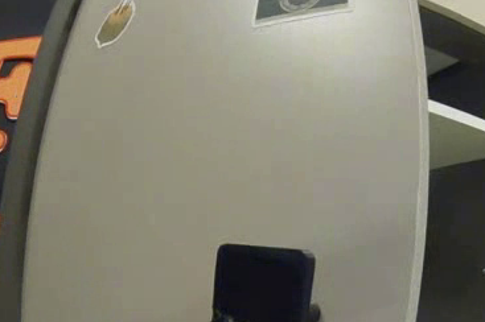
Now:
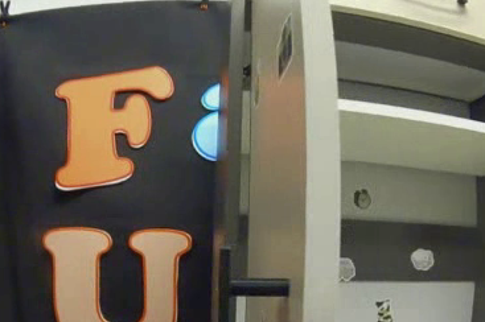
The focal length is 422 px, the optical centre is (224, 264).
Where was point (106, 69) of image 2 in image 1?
[0, 35]
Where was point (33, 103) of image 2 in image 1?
out of view
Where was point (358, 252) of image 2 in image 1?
hidden
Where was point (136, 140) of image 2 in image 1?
[13, 111]
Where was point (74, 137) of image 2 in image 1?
out of view
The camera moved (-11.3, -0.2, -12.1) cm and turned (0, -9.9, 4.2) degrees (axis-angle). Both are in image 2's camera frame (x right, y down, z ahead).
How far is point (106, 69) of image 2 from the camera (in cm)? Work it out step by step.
Same point in image 1: (0, 35)
Lens distortion: too large to triangulate
Estimated depth ≈ 88.5 cm
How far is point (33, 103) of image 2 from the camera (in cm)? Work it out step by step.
Same point in image 1: out of view, so can't triangulate
Estimated depth ≈ 86.6 cm
